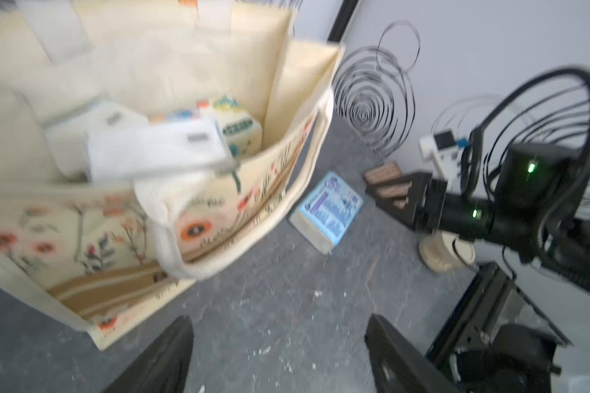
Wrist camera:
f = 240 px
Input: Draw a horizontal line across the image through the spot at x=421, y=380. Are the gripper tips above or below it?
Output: The gripper tips appear above the spot at x=421, y=380 in the image.
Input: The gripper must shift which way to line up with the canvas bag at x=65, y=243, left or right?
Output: I'm going with left.
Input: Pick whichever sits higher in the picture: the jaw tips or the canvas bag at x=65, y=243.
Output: The canvas bag at x=65, y=243 is higher in the picture.
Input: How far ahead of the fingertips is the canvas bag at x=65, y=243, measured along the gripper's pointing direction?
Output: The canvas bag at x=65, y=243 is 2.4 inches ahead.
